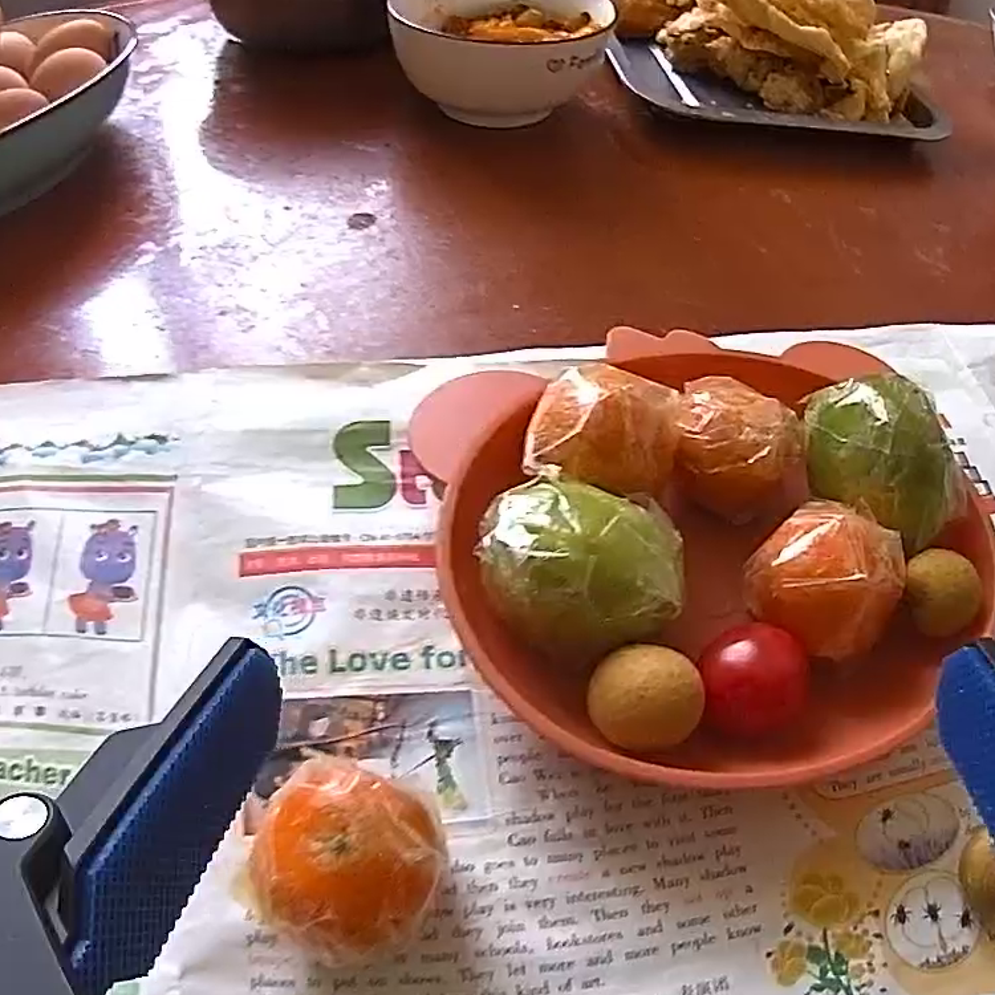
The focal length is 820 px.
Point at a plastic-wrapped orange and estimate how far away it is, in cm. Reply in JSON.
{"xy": [350, 855], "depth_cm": 13.7}
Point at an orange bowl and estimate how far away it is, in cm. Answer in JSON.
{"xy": [873, 705], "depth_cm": 19.8}
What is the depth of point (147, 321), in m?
0.268
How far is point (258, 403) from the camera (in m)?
0.238
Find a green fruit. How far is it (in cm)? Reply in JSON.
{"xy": [579, 567], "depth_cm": 18.1}
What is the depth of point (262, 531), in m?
0.214
